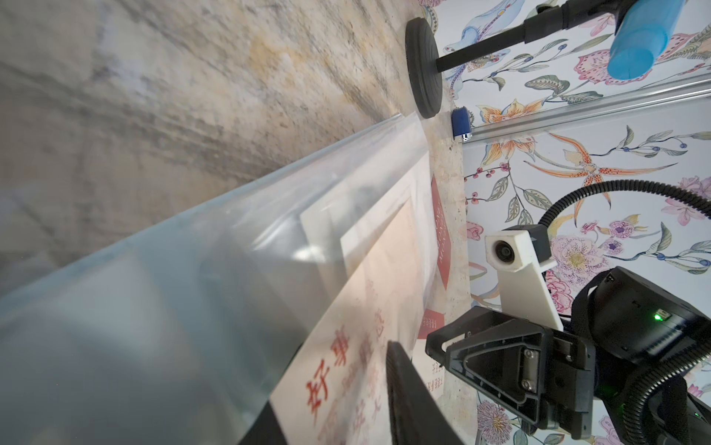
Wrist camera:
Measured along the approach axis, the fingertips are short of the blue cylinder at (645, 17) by 16.8 cm.
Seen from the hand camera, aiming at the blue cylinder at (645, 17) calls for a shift up.
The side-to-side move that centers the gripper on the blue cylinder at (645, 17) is 22.1 cm right.
